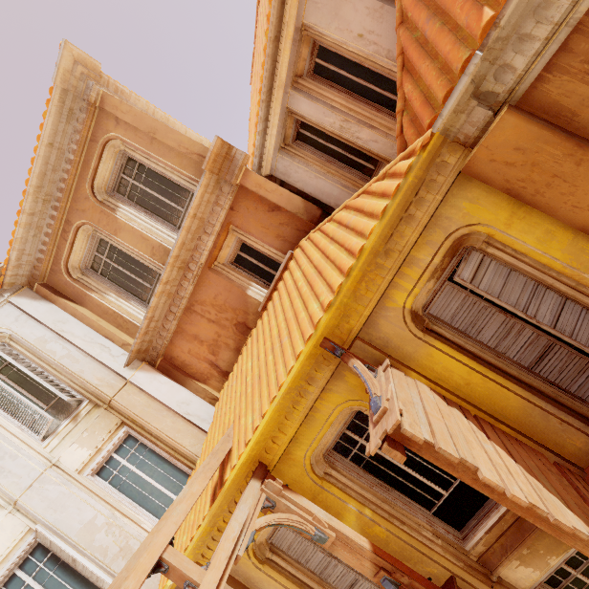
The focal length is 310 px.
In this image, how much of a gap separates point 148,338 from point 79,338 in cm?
178

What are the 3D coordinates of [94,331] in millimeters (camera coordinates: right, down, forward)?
(-5163, 955, 7936)

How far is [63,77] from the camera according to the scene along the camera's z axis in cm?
665

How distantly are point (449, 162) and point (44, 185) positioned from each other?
882cm

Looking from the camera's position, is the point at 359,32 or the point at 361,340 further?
the point at 359,32

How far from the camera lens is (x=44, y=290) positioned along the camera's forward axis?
8103mm

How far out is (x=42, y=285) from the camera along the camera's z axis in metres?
8.16

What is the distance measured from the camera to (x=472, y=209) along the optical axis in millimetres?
3929

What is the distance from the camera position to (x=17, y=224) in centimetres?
748

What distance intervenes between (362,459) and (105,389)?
6.07m

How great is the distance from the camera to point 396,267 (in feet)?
13.6

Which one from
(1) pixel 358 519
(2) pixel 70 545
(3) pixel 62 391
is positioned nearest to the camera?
(1) pixel 358 519

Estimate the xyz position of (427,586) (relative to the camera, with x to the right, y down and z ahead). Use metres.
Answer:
(1.98, 4.32, 4.51)

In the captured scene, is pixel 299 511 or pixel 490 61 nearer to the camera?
pixel 490 61

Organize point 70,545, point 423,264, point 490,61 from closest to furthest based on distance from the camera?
point 490,61 < point 423,264 < point 70,545

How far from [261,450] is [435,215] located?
4.43m

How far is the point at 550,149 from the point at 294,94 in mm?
5701

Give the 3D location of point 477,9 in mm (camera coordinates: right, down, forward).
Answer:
(1697, -2638, 2819)

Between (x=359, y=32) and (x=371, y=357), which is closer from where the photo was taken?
(x=371, y=357)

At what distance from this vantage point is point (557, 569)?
16.1 feet

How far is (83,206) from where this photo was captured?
302 inches

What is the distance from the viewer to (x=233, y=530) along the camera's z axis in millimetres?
3893

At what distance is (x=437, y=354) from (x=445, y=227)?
1761 mm
